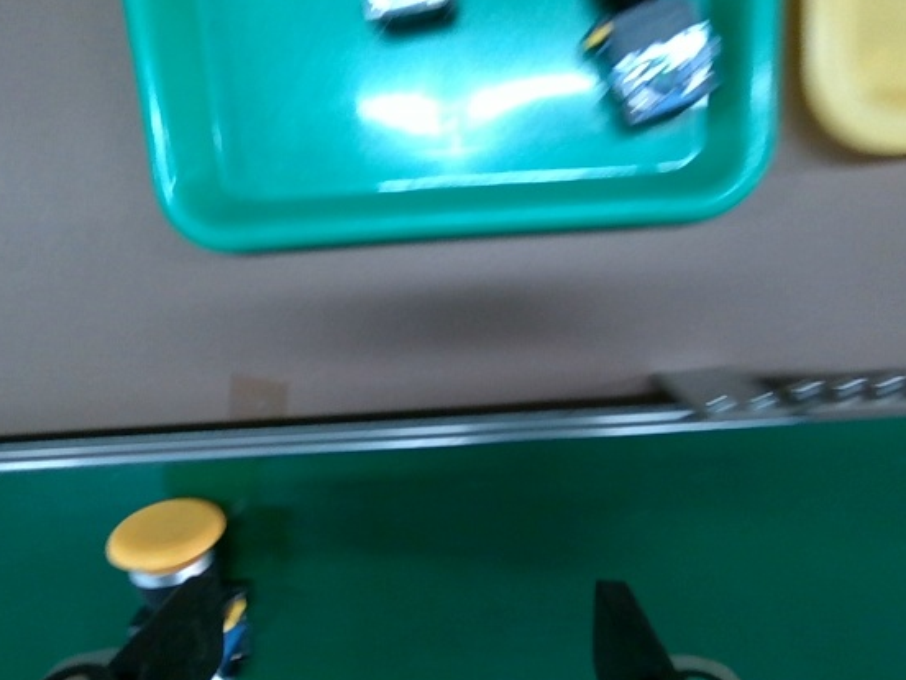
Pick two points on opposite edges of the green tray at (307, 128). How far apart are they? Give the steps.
Actual size ~ 25.1 cm
Edges: (143, 110), (775, 110)
Apparent size = 775 - 143 = 632 px
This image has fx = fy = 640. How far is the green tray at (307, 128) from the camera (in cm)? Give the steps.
Distance from the camera = focal length * actual size / apparent size = 640 * 25.1 / 632 = 25.4 cm
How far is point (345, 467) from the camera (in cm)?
24.0
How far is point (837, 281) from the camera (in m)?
0.275
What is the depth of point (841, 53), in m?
0.231
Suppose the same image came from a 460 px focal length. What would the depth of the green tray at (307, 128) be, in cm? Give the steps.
Distance from the camera = focal length * actual size / apparent size = 460 * 25.1 / 632 = 18.3 cm
